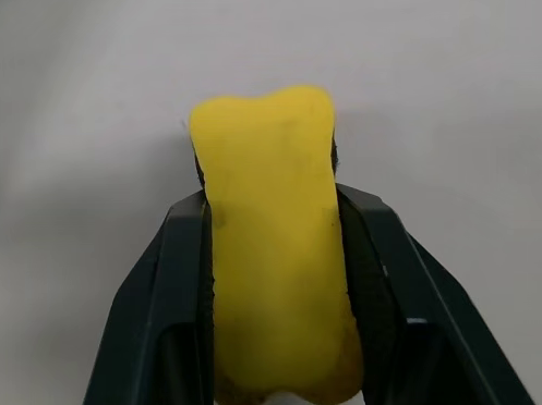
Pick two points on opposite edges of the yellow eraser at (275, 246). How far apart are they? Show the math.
Physical size ≈ 6.2 cm
Endpoints: (260, 96), (291, 392)
Size in pixels = √((291 - 260)² + (392 - 96)²) = 298 px
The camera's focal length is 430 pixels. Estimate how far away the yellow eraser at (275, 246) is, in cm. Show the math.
Distance from the camera = focal length × physical size / size in pixels = 430 × 6.2 / 298 = 8.9 cm
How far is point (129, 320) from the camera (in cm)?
6.2
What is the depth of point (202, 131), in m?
0.100
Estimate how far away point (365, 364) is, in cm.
7.5
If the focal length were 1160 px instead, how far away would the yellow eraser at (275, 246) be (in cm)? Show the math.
Distance from the camera = focal length × physical size / size in pixels = 1160 × 6.2 / 298 = 24.1 cm
